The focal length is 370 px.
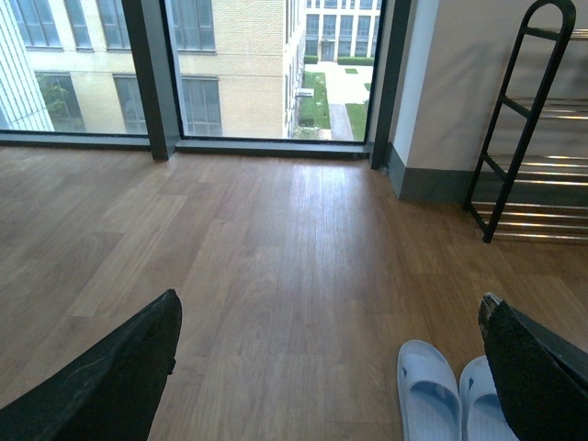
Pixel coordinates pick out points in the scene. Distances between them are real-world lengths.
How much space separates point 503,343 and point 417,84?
106.6cm

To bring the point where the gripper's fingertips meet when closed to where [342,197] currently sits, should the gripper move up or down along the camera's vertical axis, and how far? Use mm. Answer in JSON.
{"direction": "up", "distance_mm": 111}

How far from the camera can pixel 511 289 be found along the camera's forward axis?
2.666 ft

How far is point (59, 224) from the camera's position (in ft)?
3.38

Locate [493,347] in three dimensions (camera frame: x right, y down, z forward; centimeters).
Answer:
(5.0, 3.1, 9.1)

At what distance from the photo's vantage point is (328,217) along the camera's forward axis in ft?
3.49

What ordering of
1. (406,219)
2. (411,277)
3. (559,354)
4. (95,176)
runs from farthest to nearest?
(95,176) → (406,219) → (411,277) → (559,354)

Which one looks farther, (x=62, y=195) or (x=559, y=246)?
(x=62, y=195)

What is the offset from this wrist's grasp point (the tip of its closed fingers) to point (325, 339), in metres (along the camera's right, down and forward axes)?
(0.053, 0.197, 0.599)

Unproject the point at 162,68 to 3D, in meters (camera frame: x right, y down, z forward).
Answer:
(-0.487, -0.583, 1.353)

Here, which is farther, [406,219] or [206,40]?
[206,40]

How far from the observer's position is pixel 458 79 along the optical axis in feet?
3.13

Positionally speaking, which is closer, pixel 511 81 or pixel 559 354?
pixel 559 354

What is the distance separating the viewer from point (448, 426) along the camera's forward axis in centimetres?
52.4

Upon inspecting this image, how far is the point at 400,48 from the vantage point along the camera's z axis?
1.14 metres

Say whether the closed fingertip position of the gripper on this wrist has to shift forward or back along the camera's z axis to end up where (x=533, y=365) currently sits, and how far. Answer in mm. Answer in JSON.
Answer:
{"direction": "back", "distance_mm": 23}

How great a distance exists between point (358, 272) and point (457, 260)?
0.26 metres

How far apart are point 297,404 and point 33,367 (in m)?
0.47

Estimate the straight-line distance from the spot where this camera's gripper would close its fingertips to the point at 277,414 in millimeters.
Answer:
556

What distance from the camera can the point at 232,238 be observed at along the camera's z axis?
0.97 m

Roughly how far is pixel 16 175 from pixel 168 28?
76.5 cm

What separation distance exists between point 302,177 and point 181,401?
2.776 feet

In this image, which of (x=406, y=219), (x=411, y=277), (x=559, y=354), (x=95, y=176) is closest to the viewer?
(x=559, y=354)

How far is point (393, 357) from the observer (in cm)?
66.8

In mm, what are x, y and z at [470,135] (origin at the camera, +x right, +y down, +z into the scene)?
(502, -254, 1031)

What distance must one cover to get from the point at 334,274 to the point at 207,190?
560mm

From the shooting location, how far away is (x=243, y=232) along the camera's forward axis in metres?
1.00
